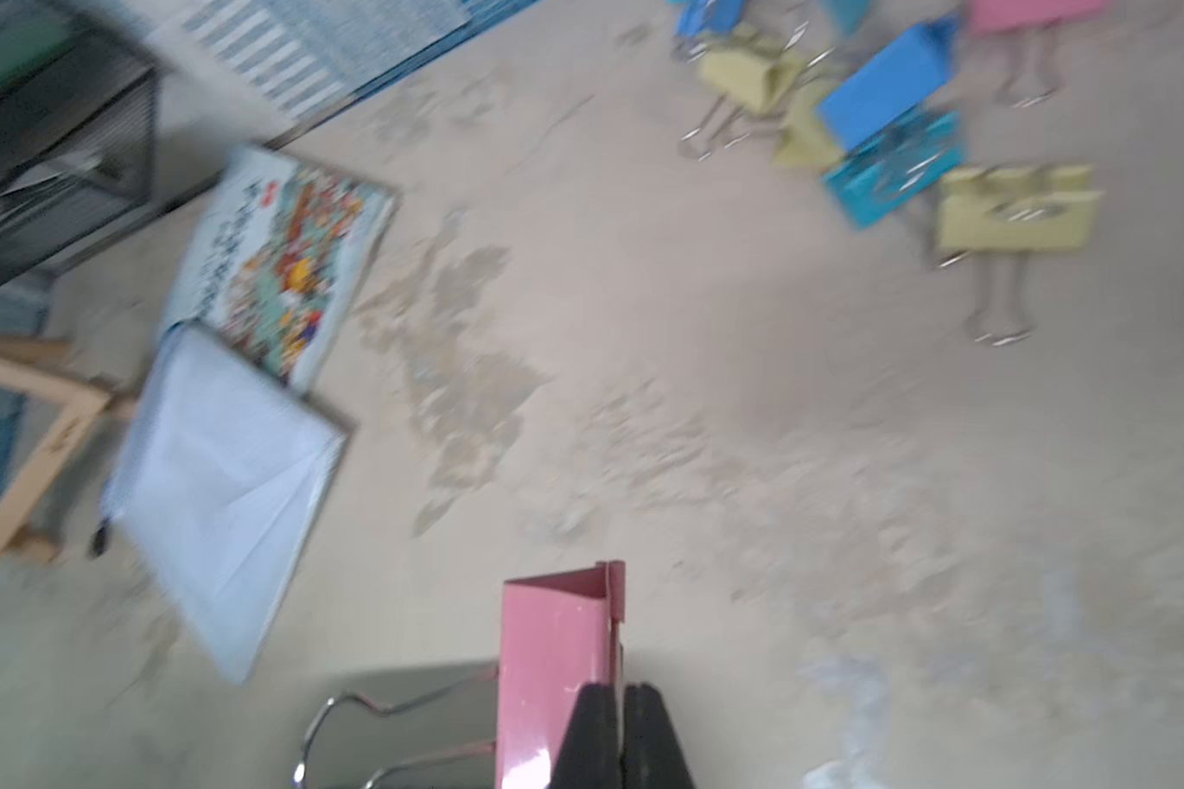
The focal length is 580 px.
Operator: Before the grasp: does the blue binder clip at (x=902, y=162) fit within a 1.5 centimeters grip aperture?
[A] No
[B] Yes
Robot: A
